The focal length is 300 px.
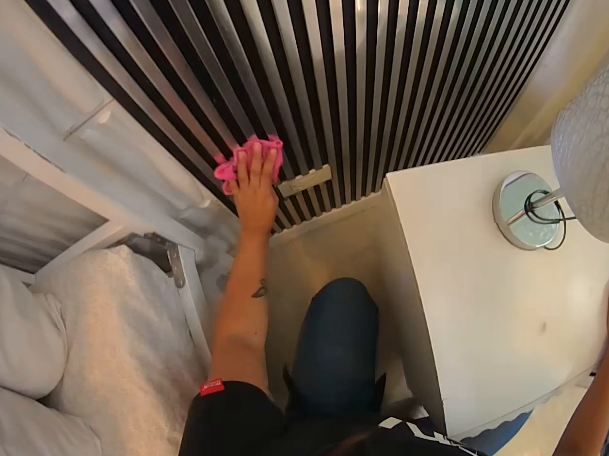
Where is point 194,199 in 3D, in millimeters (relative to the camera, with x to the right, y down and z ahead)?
(-206, -55, 533)

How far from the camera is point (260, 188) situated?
0.493 metres

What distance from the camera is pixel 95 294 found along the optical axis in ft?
1.051

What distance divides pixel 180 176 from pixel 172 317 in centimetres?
22.5

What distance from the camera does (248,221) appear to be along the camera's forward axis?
0.501 metres

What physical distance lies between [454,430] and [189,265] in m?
0.497

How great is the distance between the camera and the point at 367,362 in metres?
0.552

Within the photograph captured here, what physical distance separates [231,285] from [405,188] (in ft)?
0.972

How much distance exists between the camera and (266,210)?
1.648 feet

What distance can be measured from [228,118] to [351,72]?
0.498 m

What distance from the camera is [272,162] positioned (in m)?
0.483

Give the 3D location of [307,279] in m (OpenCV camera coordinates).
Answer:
(0.009, 0.153, 0.882)

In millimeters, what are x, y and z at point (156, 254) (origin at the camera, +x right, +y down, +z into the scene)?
(-349, 60, 641)

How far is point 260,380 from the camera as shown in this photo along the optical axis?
0.975 feet

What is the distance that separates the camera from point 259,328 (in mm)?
402

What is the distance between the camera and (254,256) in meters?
0.477
